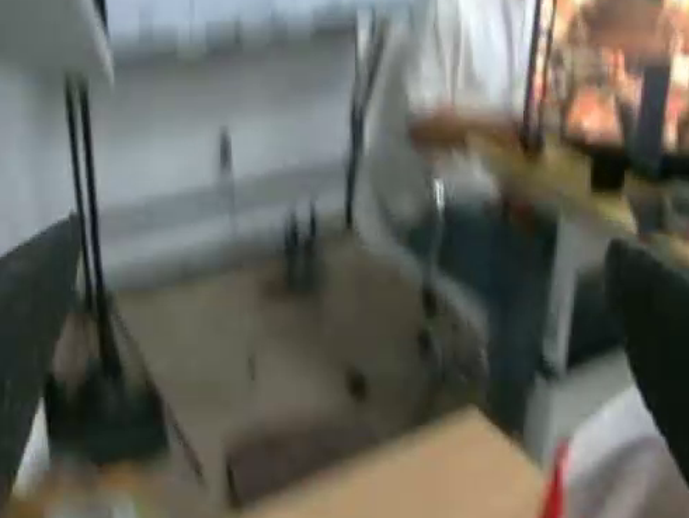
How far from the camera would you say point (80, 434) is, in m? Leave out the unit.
1.89
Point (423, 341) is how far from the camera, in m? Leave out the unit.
2.71
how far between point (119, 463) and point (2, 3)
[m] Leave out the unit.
1.03
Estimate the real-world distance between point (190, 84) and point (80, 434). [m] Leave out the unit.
1.34
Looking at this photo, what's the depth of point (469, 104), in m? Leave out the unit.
1.89
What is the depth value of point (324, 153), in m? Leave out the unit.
3.32
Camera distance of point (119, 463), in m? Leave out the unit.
1.96
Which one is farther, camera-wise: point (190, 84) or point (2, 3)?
point (190, 84)
